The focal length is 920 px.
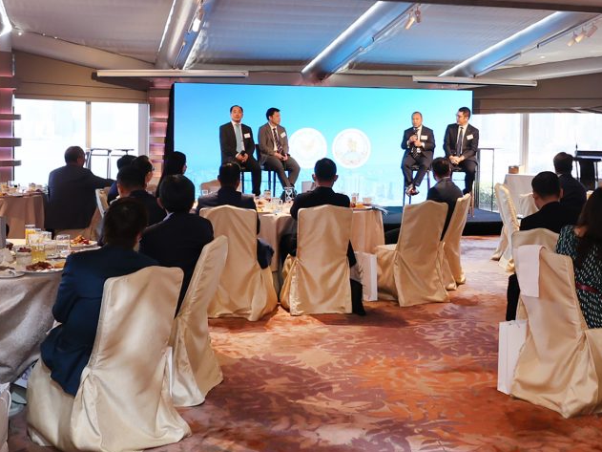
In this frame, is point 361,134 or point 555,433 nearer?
point 555,433

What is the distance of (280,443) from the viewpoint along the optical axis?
4116 millimetres

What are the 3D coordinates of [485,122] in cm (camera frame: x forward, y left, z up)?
(1857, -375, 210)

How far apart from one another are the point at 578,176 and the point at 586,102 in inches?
105

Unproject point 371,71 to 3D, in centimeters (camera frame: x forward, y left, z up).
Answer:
(1744, -135, 294)

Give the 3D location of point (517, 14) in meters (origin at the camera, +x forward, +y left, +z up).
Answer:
(10.81, -2.57, 2.51)

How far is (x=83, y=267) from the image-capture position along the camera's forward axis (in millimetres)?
3819

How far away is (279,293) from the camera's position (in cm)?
730

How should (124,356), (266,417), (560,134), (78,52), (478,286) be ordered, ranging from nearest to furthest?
(124,356) < (266,417) < (478,286) < (78,52) < (560,134)

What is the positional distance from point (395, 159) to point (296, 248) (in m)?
10.0

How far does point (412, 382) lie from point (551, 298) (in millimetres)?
1038

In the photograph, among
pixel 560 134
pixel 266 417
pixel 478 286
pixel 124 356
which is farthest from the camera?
pixel 560 134

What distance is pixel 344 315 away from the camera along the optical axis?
6887 millimetres

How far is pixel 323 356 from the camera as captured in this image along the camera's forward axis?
566 cm

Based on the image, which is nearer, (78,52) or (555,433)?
(555,433)

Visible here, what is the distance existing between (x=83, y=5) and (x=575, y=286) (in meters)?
8.07

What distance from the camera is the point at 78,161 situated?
30.0ft

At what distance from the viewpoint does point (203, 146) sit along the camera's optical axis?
16.5 meters

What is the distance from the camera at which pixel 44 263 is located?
180 inches

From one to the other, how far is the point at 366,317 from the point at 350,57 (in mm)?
8593

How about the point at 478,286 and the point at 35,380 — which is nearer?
the point at 35,380

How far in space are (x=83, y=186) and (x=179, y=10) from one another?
299cm

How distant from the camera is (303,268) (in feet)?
22.6
